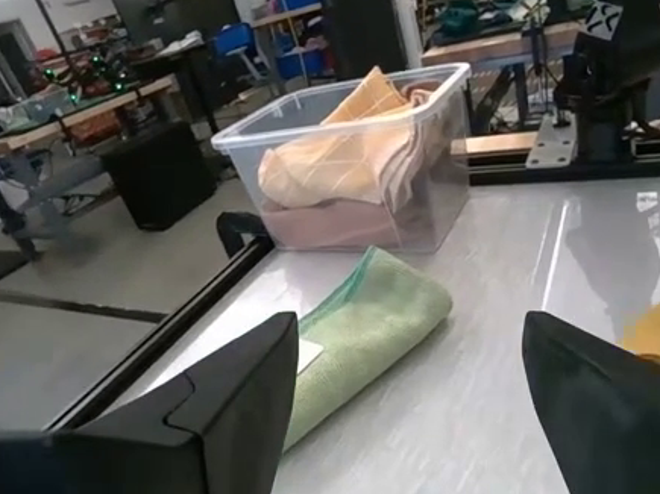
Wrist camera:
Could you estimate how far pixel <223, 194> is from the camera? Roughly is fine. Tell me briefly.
The image puts pixel <223, 194> at a depth of 4.1 m.
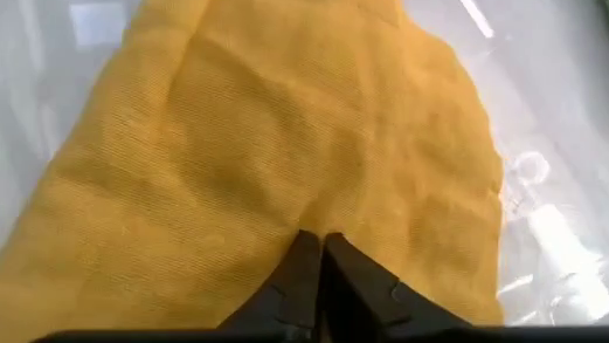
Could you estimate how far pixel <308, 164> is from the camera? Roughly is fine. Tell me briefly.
The image puts pixel <308, 164> at a depth of 0.1 m.
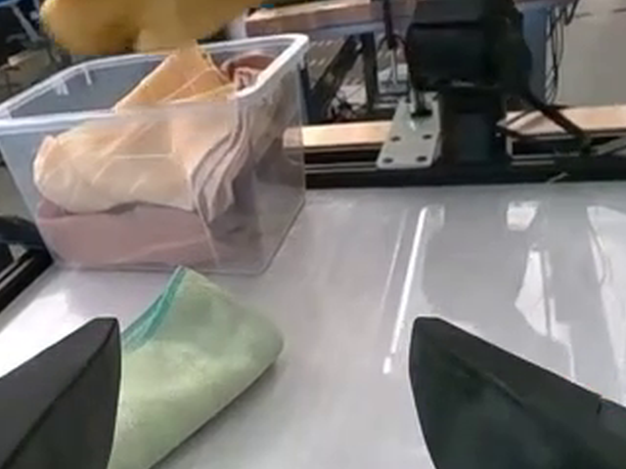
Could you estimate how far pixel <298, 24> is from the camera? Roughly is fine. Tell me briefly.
The image puts pixel <298, 24> at a depth of 1.6 m.
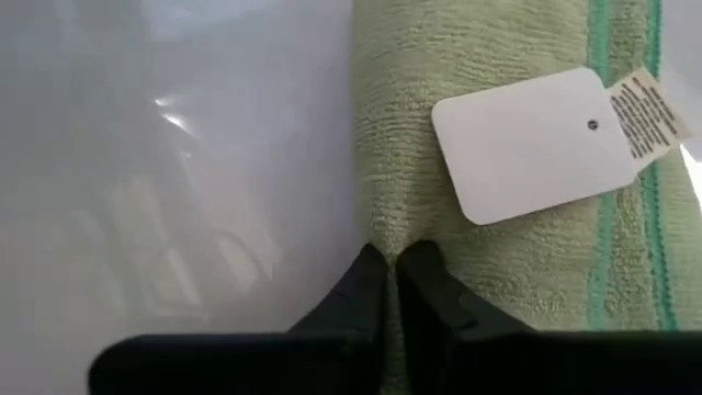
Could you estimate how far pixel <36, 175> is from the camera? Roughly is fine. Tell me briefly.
The image puts pixel <36, 175> at a depth of 0.1 m.
